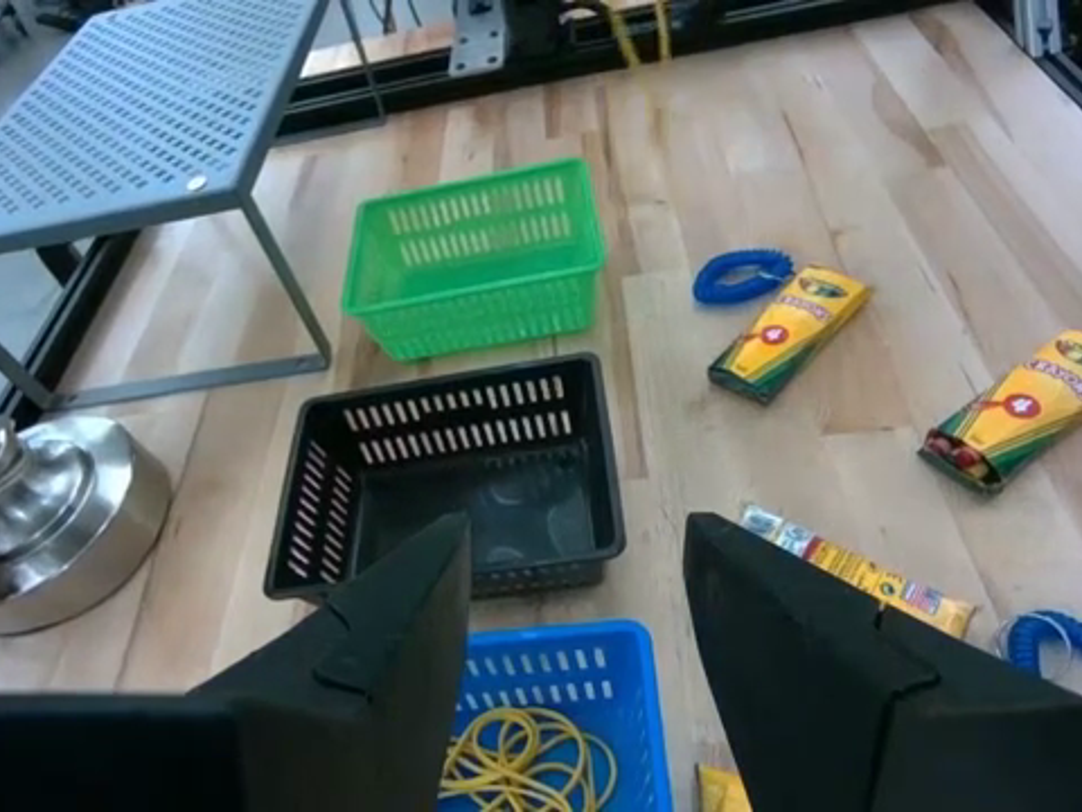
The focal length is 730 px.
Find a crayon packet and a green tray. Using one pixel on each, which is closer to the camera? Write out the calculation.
Crayon packet: at (1078, 373), depth ≈ 33.6 cm
Green tray: at (476, 251), depth ≈ 50.0 cm
Comparison: 33.6 < 50.0
Closer: crayon packet
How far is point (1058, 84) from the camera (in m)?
0.507
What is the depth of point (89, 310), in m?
0.558
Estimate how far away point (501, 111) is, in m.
0.639
